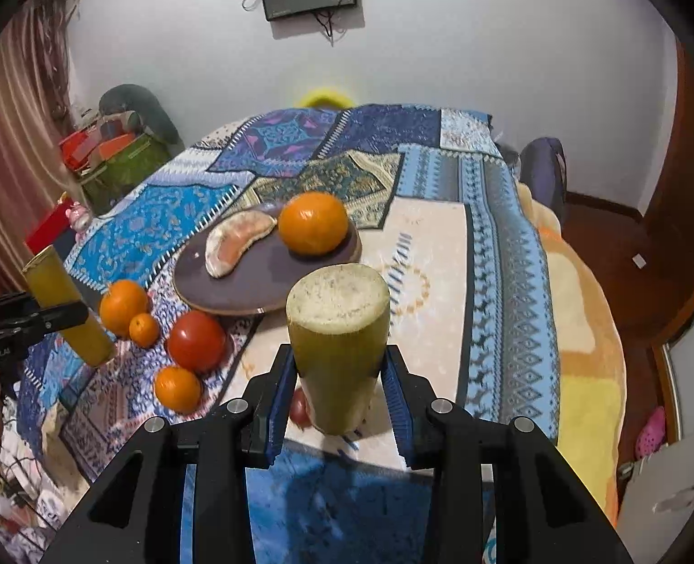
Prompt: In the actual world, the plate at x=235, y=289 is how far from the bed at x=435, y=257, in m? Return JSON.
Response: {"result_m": 0.188}

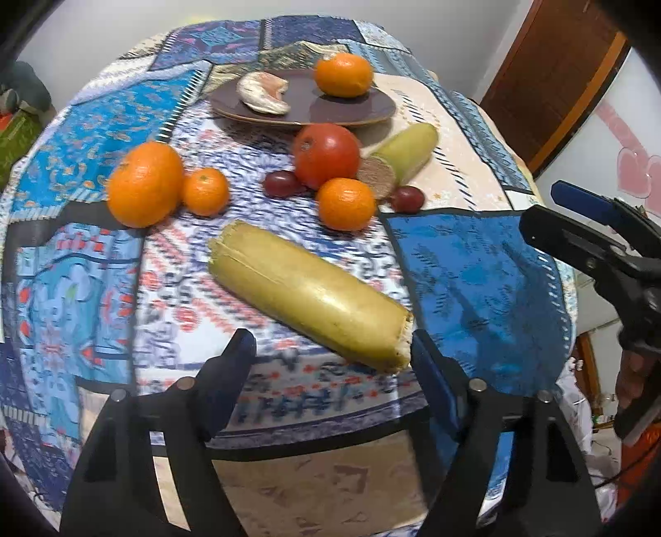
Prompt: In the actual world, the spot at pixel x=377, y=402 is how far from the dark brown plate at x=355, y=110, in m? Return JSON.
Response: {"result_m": 0.262}

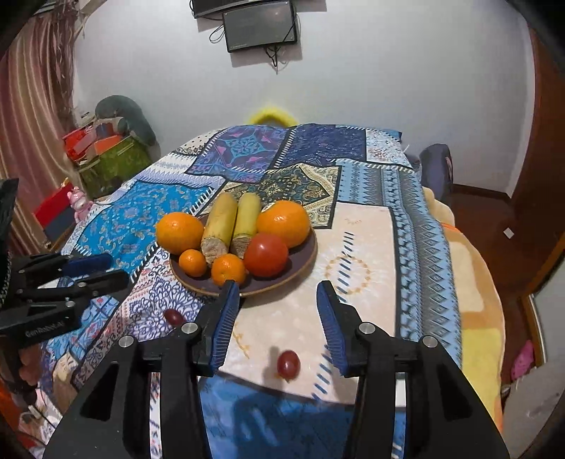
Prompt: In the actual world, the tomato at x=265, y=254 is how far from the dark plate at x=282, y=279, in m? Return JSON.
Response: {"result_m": 0.033}

